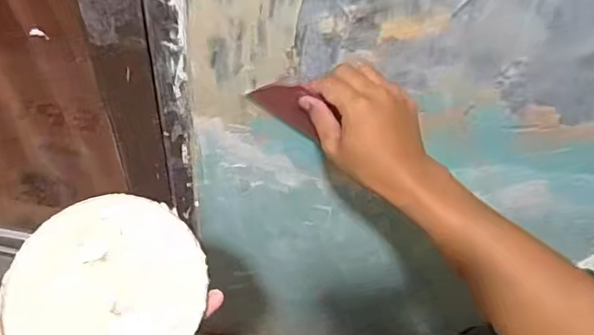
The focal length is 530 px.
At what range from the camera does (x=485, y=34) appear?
1.632 ft

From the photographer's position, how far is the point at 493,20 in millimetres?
484

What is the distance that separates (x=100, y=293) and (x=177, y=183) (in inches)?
17.19

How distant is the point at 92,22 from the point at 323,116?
0.261 m

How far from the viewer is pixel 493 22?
48.5 centimetres

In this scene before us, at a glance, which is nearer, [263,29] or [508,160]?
[263,29]

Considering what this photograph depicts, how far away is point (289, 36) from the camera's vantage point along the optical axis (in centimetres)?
51.9

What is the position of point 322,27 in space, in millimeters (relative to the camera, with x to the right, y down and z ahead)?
(20, -128, 507)

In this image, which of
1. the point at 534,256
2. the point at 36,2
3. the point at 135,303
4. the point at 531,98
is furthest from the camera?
the point at 36,2

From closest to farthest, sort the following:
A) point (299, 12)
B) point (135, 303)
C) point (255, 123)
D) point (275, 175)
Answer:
point (135, 303) → point (299, 12) → point (255, 123) → point (275, 175)

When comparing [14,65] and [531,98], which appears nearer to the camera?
[531,98]

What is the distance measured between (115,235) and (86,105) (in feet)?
2.524

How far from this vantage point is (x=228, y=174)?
0.738 meters

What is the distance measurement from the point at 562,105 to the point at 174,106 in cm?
41.0

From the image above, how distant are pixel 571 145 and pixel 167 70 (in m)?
0.445

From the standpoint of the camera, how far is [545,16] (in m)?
0.476

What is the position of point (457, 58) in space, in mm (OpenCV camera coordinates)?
(144, -99, 523)

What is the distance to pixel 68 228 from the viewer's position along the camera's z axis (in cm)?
38.2

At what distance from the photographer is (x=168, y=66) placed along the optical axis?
572 millimetres

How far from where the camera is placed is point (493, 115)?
1.913 feet

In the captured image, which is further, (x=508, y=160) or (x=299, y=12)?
(x=508, y=160)

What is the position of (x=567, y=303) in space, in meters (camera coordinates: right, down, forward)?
(0.201, 0.105, 0.424)

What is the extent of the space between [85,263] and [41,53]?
0.751 metres
